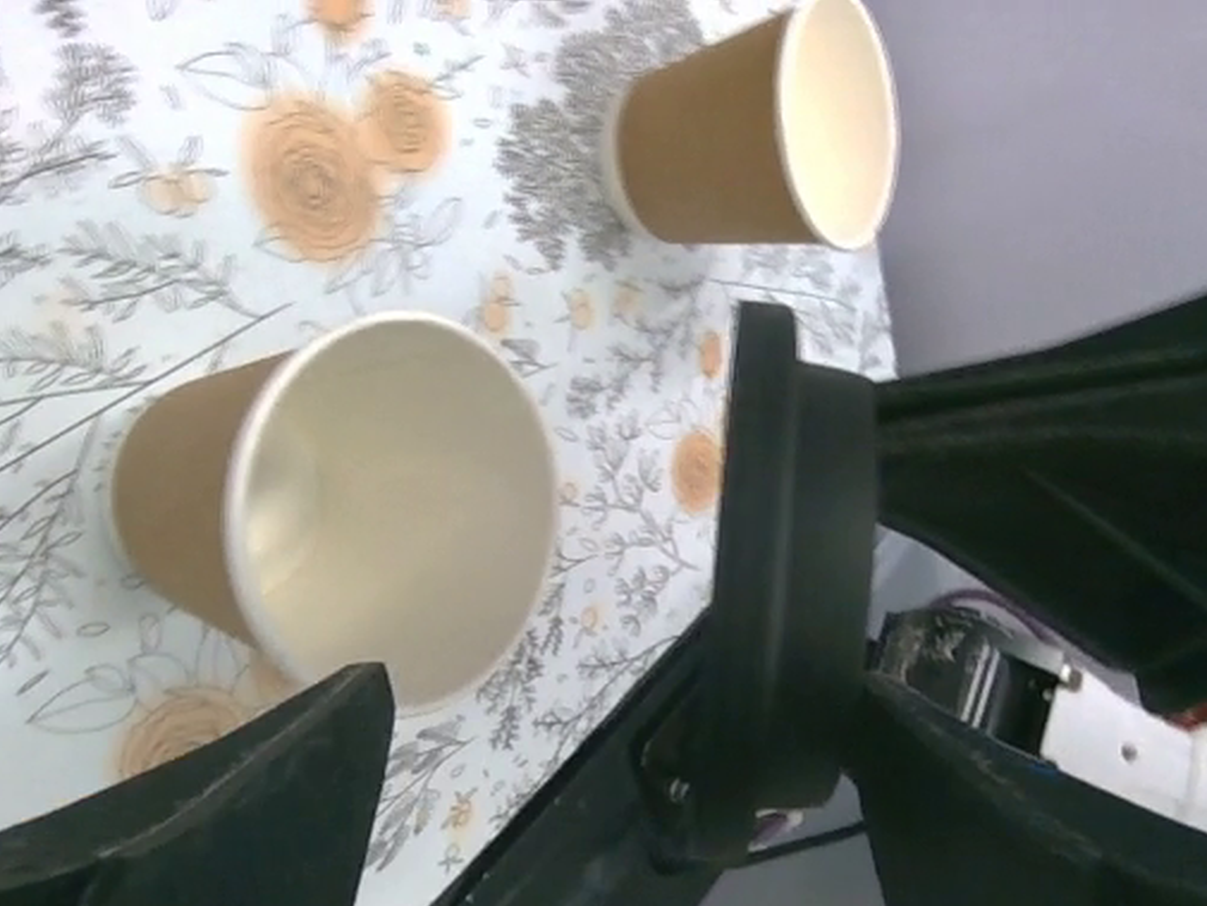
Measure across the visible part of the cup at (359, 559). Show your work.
Actual span ≈ 8.0 cm
Endpoints: (286, 360), (414, 708)
Apparent span = √((414 − 286)² + (708 − 360)²) = 371 px
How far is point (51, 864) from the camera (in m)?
0.071
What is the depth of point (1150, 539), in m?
0.166
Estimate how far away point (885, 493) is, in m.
0.167
